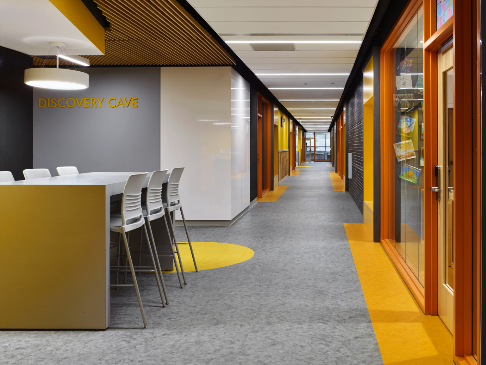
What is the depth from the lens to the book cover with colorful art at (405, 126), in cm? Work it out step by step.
Opposite edges: (408, 116), (403, 136)
Real size across the view ~ 20.1 cm
Apparent size = sqrt((408 - 403)**2 + (136 - 116)**2) = 21 px
Focal length ~ 430 px
Depth = focal length * real size / apparent size = 430 * 20.1 / 21 = 411.6 cm
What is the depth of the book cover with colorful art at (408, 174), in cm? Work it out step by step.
Opposite edges: (400, 170), (418, 177)
Real size across the view ~ 18.3 cm
Apparent size = sqrt((418 - 400)**2 + (177 - 170)**2) = 19 px
Depth = focal length * real size / apparent size = 430 * 18.3 / 19 = 414.2 cm
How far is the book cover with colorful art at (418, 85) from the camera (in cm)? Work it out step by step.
Opposite edges: (420, 74), (418, 93)
Real size across the view ~ 16.7 cm
Apparent size = sqrt((420 - 418)**2 + (93 - 74)**2) = 19 px
Depth = focal length * real size / apparent size = 430 * 16.7 / 19 = 377.9 cm
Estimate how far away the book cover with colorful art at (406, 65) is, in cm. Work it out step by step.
Opposite edges: (407, 56), (403, 73)
Real size across the view ~ 16.9 cm
Apparent size = sqrt((407 - 403)**2 + (73 - 56)**2) = 17 px
Depth = focal length * real size / apparent size = 430 * 16.9 / 17 = 427.5 cm
